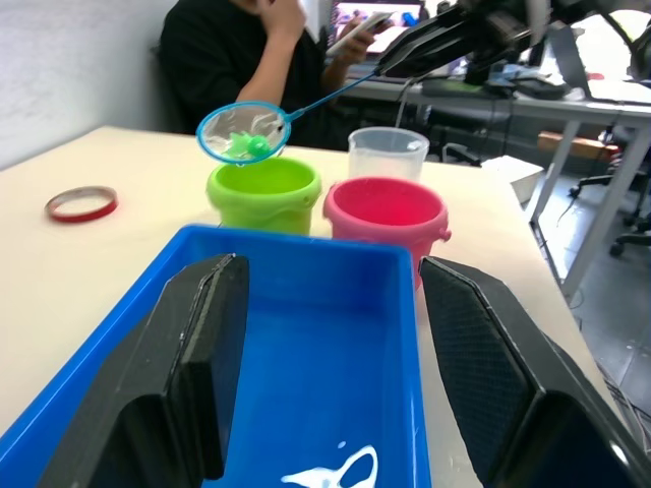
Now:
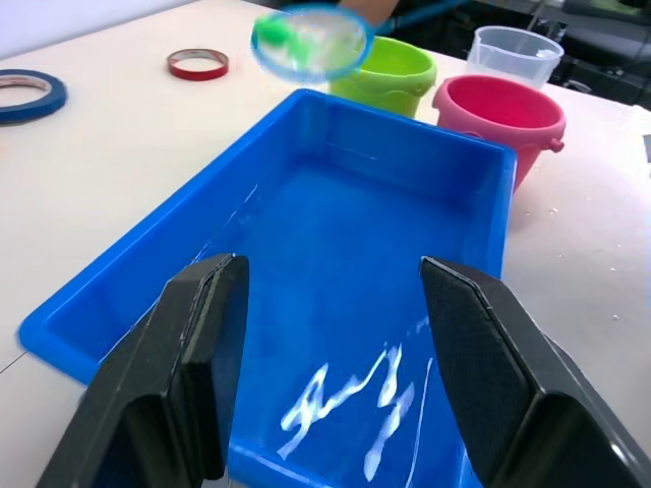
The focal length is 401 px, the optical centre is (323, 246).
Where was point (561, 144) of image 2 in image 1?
[449, 232]
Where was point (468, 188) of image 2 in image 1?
[375, 291]
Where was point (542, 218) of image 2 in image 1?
hidden
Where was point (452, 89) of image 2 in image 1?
[338, 198]
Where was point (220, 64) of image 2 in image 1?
[107, 200]
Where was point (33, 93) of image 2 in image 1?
out of view
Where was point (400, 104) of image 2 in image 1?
[292, 219]
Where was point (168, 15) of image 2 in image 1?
[47, 156]
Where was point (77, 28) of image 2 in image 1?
out of view
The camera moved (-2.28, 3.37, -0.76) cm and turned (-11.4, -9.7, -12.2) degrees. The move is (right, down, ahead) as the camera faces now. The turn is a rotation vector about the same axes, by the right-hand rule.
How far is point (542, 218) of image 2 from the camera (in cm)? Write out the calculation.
Same point in image 1: hidden, so can't triangulate
Depth ≈ 35.9 cm
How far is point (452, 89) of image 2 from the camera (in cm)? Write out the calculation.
Same point in image 1: (338, 198)
Lens distortion: small
With the camera's turn undone = (338, 198) rotated by (11.4, 9.7, 12.2) degrees = (429, 124)
Disparity in y = 124 - 89 = 35 px
Pixels from centre = 124 - 246 = -122 px
Depth = (focal length × move down - pixels from centre × move ahead) / disparity = (401 × 3.37 - (-122) × (-0.76)) / 35 = (1351.37 - 92.72) / 35 = 1258.65 / 35 = 36.0 cm
